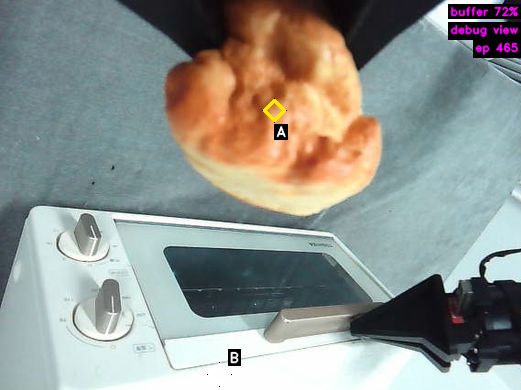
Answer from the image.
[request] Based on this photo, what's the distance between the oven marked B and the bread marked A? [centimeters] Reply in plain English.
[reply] About 24.3 centimetres.
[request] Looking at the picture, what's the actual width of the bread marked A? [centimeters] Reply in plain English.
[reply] Somewhere near 4.1 centimetres.
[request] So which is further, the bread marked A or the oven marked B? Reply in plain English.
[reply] The oven is further.
